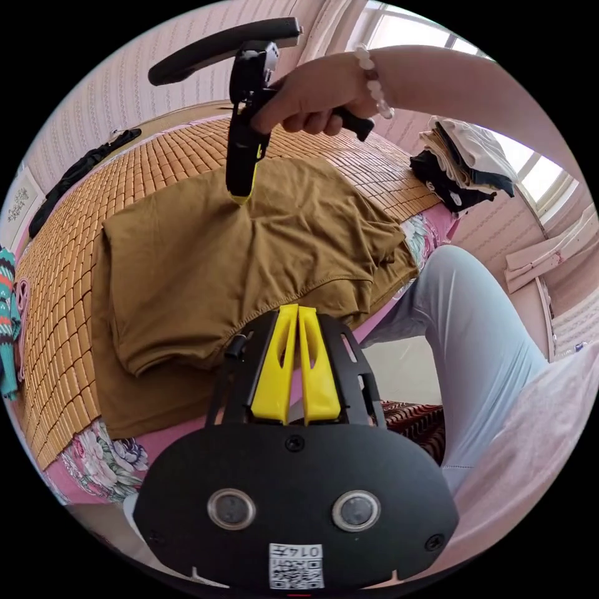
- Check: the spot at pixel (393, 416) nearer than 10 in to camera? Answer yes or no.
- no
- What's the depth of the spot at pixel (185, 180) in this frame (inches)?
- 8.2 in
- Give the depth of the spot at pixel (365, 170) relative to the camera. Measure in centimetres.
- 37.8 cm
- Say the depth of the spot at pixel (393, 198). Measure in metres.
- 0.342 m
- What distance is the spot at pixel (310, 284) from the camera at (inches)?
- 7.8 in
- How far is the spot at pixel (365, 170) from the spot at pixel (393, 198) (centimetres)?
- 12.7 cm
